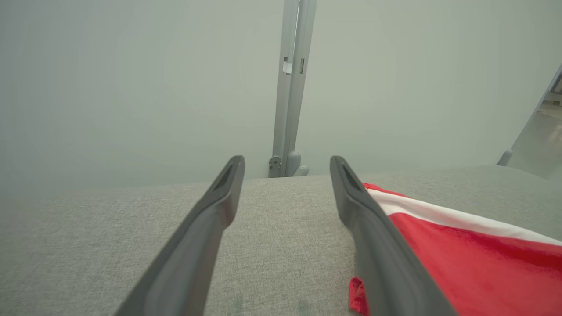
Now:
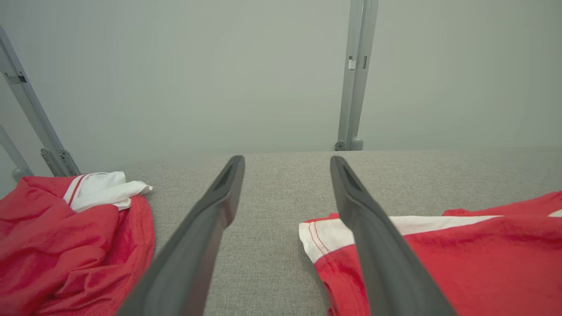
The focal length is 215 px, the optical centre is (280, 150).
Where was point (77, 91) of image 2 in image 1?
out of view
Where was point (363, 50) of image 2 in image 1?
[300, 52]
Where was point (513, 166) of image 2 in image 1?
[464, 197]
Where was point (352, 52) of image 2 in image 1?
[288, 52]
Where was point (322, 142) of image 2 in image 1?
[256, 159]
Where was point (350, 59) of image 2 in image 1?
[285, 60]
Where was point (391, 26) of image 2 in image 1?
[330, 28]
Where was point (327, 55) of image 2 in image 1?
[257, 54]
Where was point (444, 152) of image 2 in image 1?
[390, 180]
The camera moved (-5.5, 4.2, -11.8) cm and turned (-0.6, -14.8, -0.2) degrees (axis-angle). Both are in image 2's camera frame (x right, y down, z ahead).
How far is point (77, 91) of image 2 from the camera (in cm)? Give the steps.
Match in image 1: out of view, so can't triangulate
Estimated depth ≈ 63.3 cm
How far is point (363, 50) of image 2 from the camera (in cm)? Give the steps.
Match in image 1: (300, 52)
Lens distortion: small
Without the rotation = (300, 52) rotated by (0.6, 14.8, 0.2) degrees = (359, 43)
Shift in y = 43 - 50 = -7 px, too small to triangulate
Estimated depth ≈ 59.1 cm
